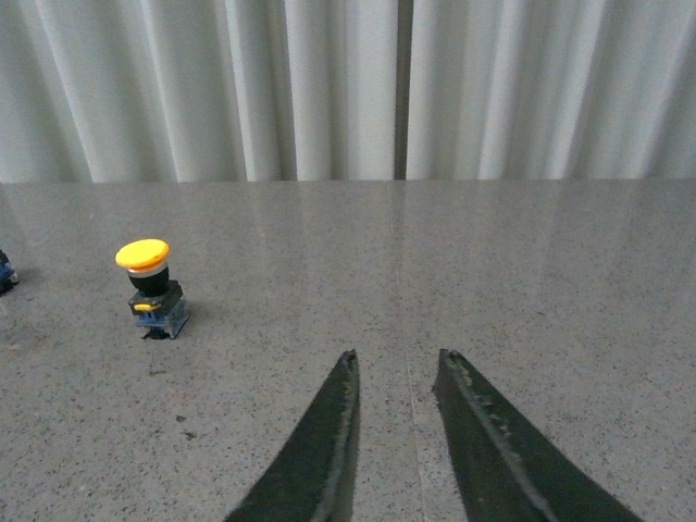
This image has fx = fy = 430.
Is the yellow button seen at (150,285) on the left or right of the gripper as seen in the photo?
left
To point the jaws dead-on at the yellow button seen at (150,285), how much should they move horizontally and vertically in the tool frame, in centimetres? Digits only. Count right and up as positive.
-16.0, -10.9
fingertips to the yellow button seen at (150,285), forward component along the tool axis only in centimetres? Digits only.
20.2
